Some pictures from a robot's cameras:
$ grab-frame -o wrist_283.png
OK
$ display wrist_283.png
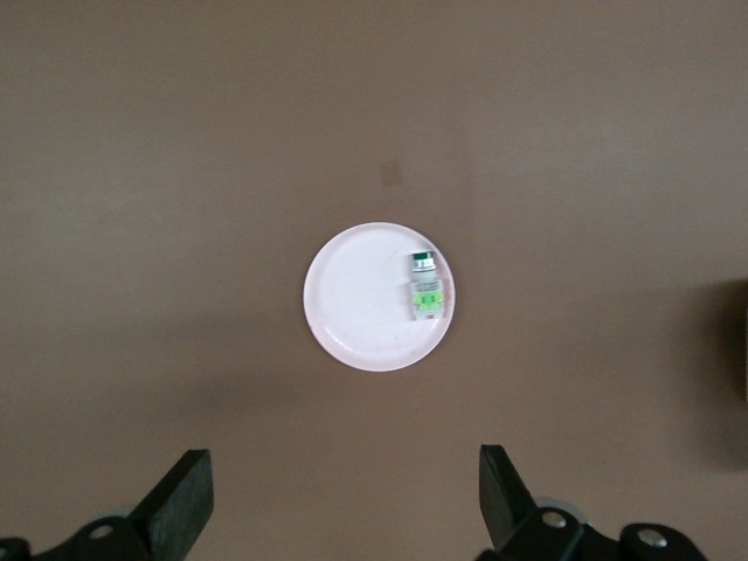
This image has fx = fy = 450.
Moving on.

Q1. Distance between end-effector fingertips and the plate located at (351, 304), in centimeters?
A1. 41.0 cm

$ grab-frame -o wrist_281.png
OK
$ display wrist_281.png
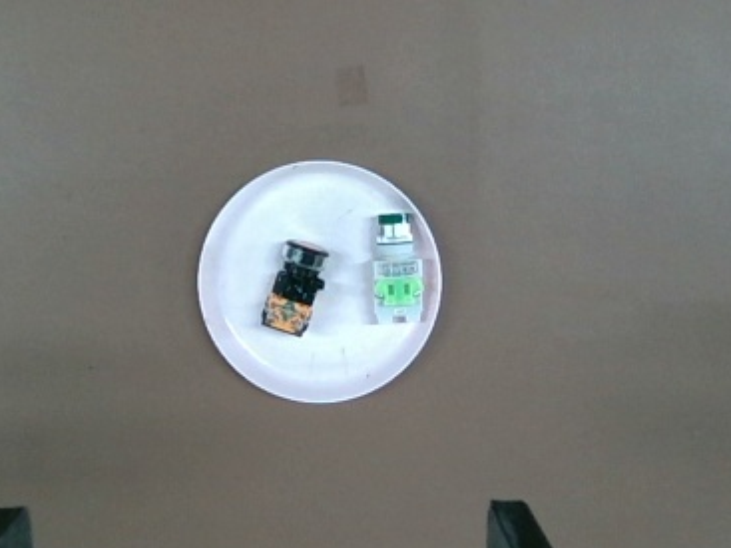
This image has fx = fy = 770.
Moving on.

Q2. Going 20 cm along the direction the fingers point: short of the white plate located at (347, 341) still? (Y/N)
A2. Y

